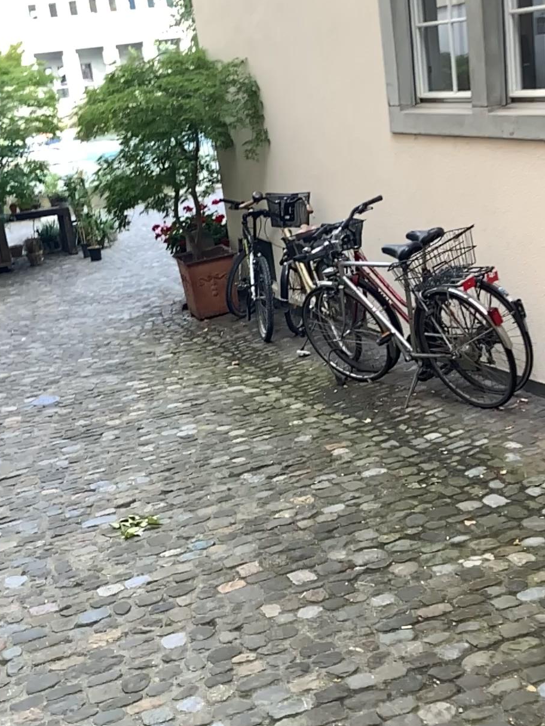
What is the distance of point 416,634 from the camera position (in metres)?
2.90

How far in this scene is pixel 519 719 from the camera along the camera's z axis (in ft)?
7.90

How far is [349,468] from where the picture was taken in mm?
4436

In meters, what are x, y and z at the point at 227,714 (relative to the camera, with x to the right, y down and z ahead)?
(-0.12, 0.97, 2.64)

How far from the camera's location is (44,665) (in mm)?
3075

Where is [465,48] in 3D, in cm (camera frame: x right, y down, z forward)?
(100, -164, 488)

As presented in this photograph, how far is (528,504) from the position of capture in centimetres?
374

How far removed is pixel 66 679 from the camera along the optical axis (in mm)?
2970

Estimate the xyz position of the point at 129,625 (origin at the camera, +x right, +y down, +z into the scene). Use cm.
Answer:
(-48, 89, 326)

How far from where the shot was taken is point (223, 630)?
3127 mm

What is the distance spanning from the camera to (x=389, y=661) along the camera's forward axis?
9.11ft

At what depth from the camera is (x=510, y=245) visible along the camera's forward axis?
483 cm
